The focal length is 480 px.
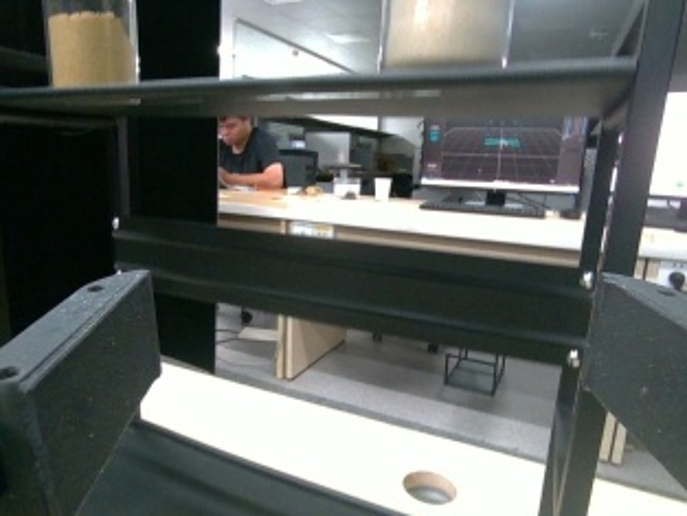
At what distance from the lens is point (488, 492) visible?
1.338 feet

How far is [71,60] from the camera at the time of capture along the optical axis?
0.299 m

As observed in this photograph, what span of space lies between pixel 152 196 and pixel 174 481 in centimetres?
127.0

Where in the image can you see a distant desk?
(273, 207)

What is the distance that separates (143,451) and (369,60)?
5833mm

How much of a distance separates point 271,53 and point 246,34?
0.362 metres

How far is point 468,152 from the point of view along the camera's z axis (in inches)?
84.93

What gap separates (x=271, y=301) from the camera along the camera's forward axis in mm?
346

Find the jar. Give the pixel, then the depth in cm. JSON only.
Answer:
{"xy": [91, 36], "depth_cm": 29.5}

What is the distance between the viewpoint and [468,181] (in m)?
2.172

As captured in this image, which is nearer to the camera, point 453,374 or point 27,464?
point 27,464

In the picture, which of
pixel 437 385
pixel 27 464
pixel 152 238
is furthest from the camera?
pixel 437 385

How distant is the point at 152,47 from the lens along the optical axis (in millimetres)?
1402

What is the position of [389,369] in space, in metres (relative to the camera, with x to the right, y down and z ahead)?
(0.233, 0.572, 2.453)

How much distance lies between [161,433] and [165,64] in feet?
4.179

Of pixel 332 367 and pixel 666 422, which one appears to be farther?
pixel 332 367

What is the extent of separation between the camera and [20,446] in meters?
0.058

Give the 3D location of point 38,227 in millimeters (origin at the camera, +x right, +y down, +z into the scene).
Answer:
(-894, -90, 1357)

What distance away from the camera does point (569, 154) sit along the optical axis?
6.595ft
